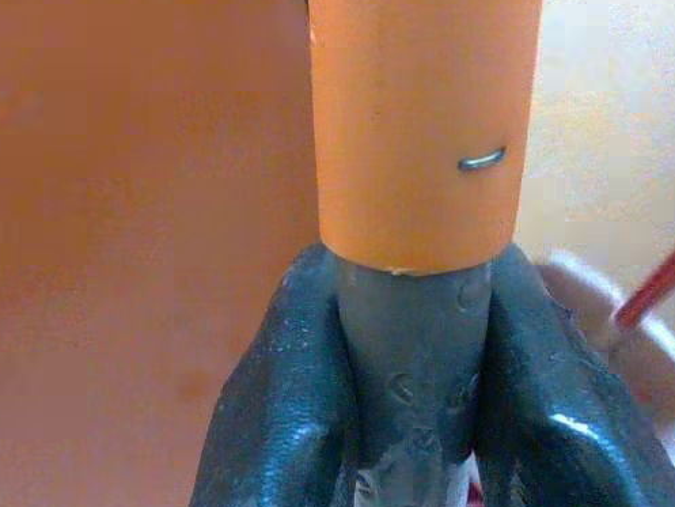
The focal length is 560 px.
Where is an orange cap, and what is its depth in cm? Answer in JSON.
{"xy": [463, 36], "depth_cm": 5.4}
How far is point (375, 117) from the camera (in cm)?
5.7
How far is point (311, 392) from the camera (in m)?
0.06
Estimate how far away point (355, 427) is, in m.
0.07
